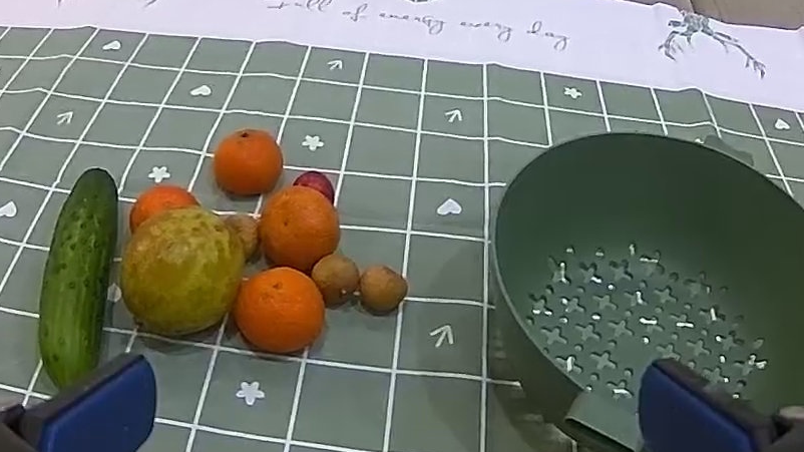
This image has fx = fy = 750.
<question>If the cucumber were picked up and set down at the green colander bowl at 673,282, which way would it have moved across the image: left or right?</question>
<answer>right</answer>
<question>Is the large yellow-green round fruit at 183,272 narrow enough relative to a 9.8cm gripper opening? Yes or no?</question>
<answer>yes</answer>
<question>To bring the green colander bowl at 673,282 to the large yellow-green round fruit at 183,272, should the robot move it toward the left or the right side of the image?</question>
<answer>left</answer>
